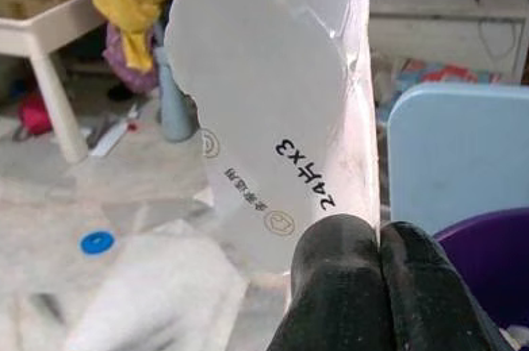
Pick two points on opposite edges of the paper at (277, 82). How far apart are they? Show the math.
Physical size ~ 4.6 cm
Edges: (199, 107), (368, 54)
Size in pixels = sqrt((368 - 199)**2 + (107 - 54)**2) = 177 px
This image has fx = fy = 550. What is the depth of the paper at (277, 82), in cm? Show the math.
Depth = focal length * physical size / size in pixels = 550 * 4.6 / 177 = 14.3 cm
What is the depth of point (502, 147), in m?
0.463
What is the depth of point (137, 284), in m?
1.154
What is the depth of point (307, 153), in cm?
14.2
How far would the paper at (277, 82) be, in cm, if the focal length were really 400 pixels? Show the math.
Depth = focal length * physical size / size in pixels = 400 * 4.6 / 177 = 10.4 cm
